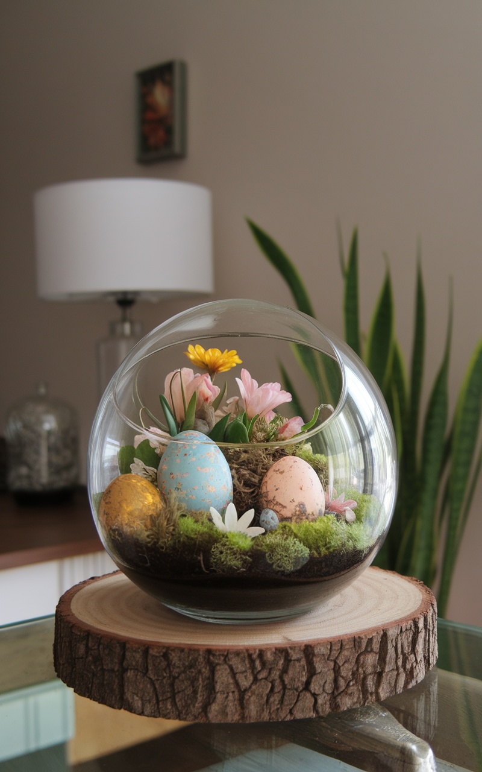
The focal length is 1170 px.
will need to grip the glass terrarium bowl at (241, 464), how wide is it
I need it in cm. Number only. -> 25.5
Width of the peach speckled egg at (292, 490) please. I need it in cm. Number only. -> 4.7
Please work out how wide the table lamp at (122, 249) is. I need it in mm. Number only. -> 312
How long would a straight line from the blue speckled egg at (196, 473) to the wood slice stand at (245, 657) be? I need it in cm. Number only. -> 15.6
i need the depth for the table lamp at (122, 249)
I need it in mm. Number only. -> 2039
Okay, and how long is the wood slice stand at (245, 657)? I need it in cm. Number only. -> 31.8
